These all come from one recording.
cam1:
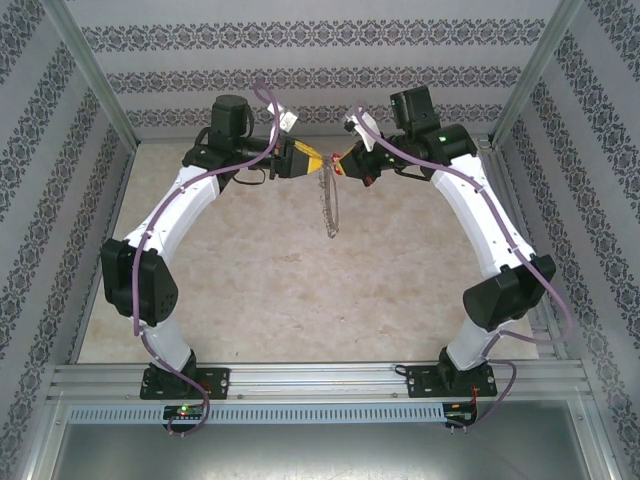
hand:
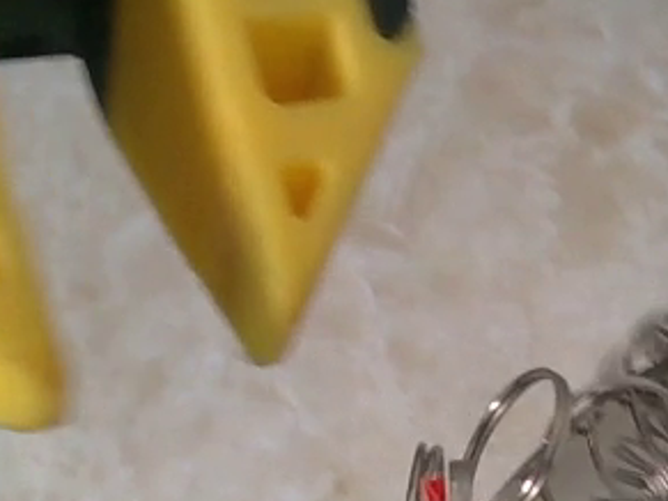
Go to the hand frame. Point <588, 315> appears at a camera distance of 18 in.
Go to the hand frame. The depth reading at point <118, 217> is 23 in.
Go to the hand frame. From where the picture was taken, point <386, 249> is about 20 in away.
